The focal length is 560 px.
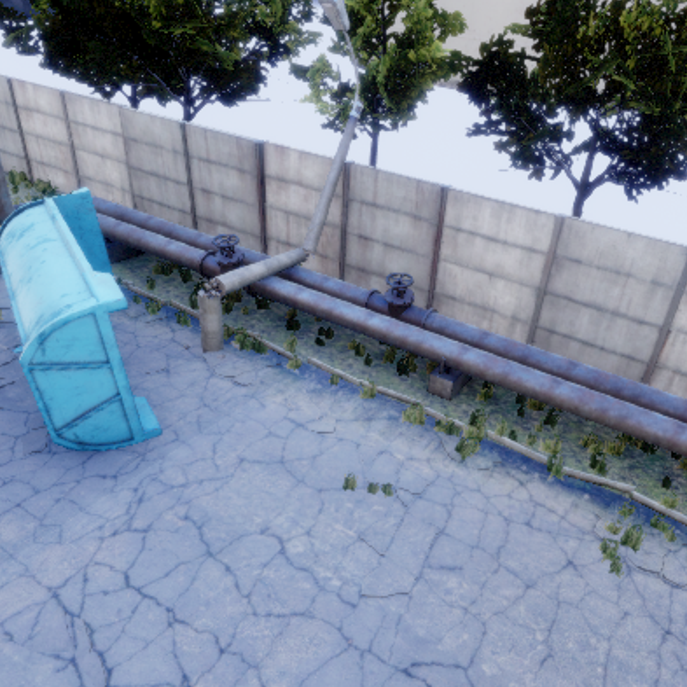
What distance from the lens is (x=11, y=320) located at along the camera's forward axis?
14196mm

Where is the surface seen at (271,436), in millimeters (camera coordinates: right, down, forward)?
(-1299, 1782, 10969)

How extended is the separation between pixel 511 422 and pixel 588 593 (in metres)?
4.17

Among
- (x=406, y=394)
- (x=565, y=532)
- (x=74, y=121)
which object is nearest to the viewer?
(x=565, y=532)

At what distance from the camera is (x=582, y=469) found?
10322 mm

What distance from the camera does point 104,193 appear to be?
21.4m

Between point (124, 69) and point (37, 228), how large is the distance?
13.9 m

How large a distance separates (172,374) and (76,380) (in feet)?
10.1

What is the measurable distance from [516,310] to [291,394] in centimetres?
593

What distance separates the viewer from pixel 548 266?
41.4 feet

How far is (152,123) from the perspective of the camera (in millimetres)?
18342

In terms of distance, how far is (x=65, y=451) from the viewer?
10.5m

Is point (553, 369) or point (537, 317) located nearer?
point (553, 369)

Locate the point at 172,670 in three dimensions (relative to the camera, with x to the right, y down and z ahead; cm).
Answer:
(-203, 398, 711)

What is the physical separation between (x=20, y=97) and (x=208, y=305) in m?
14.8

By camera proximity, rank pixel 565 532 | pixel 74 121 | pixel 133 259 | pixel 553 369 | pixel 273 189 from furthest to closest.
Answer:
pixel 74 121 > pixel 133 259 > pixel 273 189 > pixel 553 369 > pixel 565 532

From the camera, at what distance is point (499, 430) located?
35.8 feet

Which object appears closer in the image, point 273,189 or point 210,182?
point 273,189

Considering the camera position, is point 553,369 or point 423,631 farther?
point 553,369

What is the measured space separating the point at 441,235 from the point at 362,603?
9163 millimetres

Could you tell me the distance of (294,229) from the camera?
16868 millimetres

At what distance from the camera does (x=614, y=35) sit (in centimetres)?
1299

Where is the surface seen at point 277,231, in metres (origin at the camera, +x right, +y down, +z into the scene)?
(-1.88, -3.34, 17.30)
